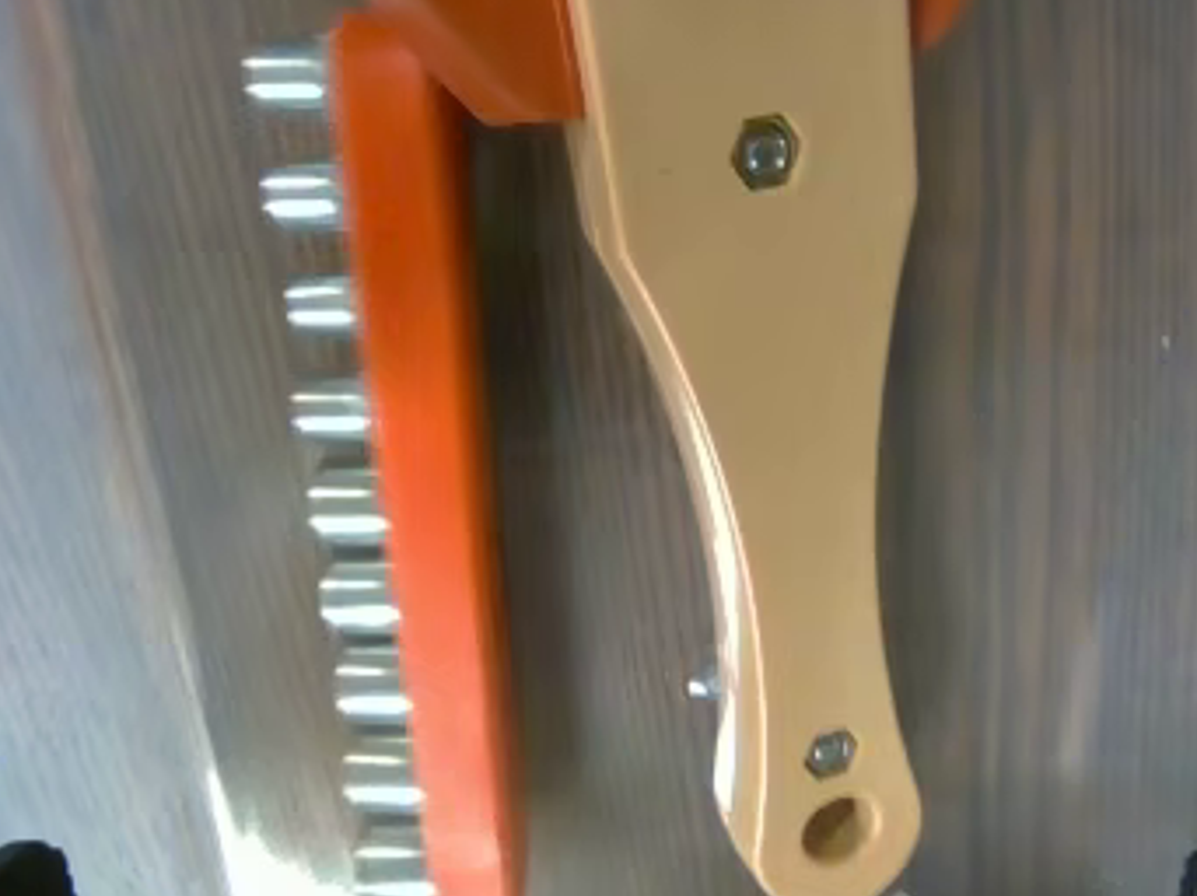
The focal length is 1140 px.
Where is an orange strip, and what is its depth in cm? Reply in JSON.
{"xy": [400, 138], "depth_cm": 11.7}
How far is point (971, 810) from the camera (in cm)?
18.0
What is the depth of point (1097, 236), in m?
0.150
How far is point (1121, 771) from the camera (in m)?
0.179
